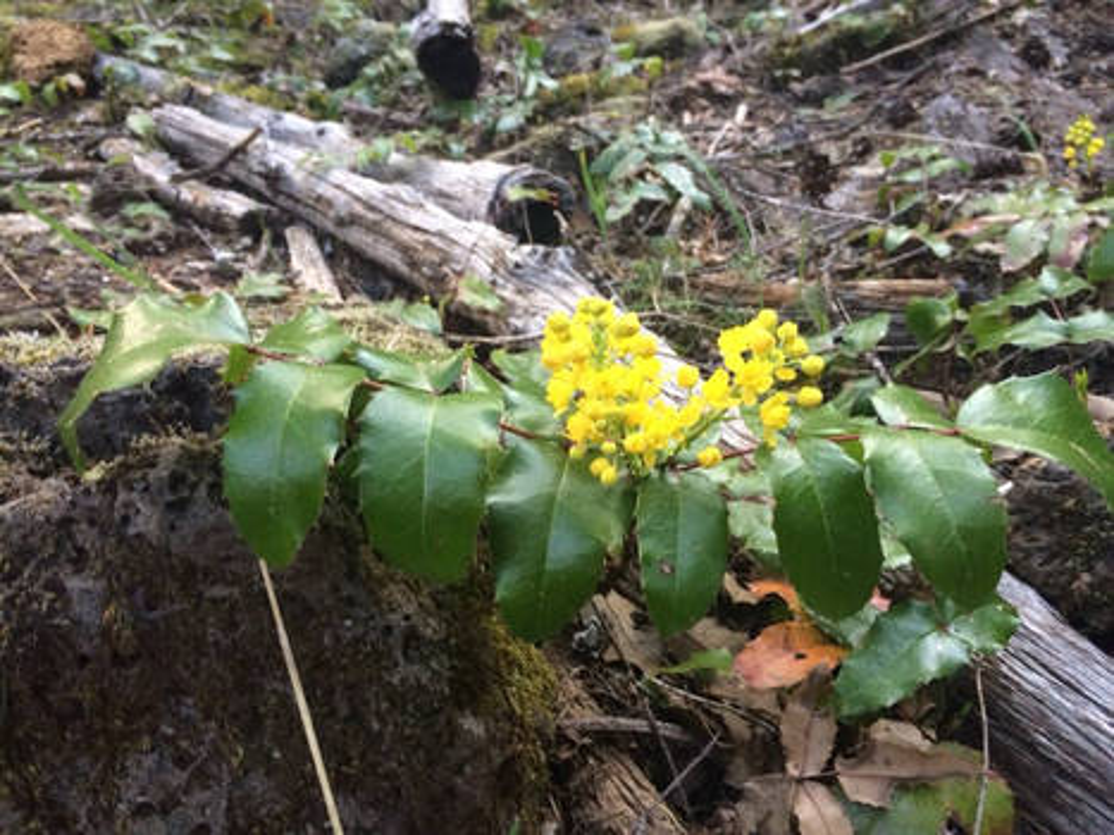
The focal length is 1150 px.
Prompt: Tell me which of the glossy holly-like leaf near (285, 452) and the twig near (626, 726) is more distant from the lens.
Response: twig

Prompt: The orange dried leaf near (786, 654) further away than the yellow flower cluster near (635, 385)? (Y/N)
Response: Y

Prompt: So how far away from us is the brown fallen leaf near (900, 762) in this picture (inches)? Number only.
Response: 15.3

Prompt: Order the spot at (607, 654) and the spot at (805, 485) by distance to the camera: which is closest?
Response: spot at (805, 485)

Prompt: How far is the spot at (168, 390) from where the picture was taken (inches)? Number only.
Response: 15.1

